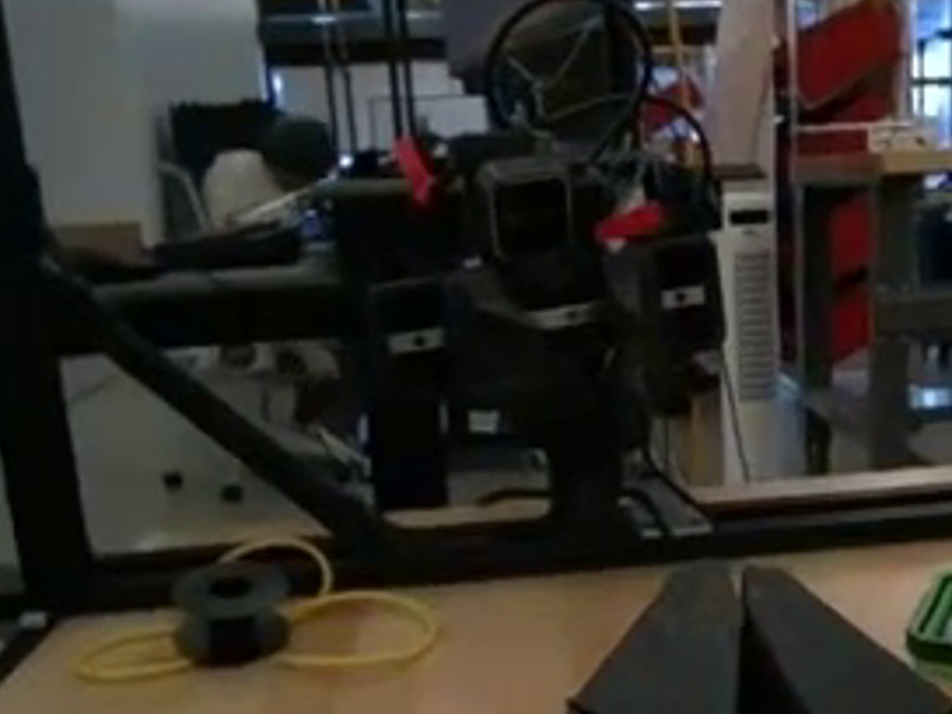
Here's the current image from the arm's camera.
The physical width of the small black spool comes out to 2.2 in.
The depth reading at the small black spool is 25.8 in.
